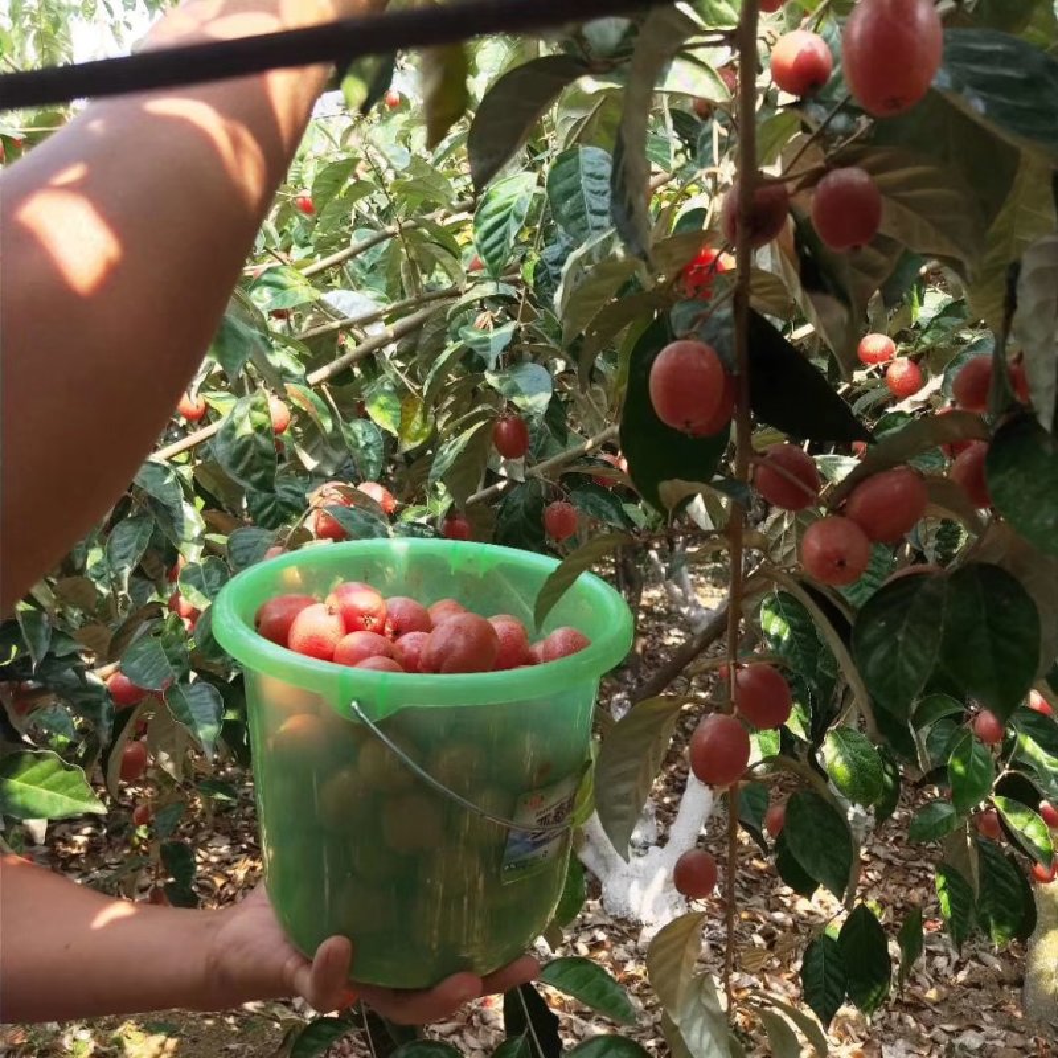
the green plastic bucket camera distance - 85.6cm
the metal wire handle at (445,788) distance from viewpoint - 85.3cm
front-most of the spot at pixel (710,735), the red oval fruit at (687,385) - the red oval fruit at (687,385)
the green leaf at (657,438) distance to camera - 85.5cm
